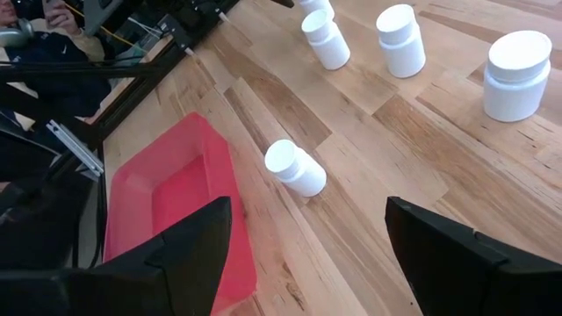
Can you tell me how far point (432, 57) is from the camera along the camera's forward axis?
1.045 ft

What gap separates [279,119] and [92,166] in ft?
1.555

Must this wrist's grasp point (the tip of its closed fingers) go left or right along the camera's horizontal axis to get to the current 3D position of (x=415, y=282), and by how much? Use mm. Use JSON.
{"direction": "right", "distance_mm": 29}

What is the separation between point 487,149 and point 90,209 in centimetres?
281.3

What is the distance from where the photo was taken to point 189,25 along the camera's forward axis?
62.3 cm

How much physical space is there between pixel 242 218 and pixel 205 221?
0.281 meters

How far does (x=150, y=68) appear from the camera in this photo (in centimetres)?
64.4

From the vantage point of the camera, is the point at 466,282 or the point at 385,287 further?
the point at 385,287

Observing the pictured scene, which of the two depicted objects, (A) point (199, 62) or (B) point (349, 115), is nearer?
(B) point (349, 115)

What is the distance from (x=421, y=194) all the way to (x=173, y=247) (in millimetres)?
250

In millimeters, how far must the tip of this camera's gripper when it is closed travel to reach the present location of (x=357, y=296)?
188

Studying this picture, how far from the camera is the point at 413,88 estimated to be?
1.034 ft

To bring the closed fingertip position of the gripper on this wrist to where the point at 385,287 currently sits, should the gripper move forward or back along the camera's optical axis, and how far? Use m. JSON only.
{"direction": "forward", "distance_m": 0.137}

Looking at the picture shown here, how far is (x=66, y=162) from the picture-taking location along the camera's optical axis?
0.696 metres

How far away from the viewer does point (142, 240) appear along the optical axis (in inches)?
16.44

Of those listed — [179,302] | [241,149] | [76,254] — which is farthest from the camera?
[76,254]

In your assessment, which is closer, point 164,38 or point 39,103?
point 39,103

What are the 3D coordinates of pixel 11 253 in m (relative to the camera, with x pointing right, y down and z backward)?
(-1.892, 0.652, -1.952)

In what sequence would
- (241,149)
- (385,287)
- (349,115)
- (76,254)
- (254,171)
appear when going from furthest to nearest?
(76,254), (241,149), (254,171), (349,115), (385,287)

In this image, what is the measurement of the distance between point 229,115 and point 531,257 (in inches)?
17.36

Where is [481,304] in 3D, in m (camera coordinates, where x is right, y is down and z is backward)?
(0.043, 0.032, -0.063)

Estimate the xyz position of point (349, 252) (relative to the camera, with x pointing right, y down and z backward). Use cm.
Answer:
(6.1, 9.1, -27.6)

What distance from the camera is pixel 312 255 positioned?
294 millimetres

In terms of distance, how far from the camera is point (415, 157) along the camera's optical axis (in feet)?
0.922

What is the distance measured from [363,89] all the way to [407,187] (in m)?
0.137

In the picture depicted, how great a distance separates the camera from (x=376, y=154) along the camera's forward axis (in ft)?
1.000

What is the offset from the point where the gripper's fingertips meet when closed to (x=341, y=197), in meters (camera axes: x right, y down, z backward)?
(0.048, 0.022, -0.195)
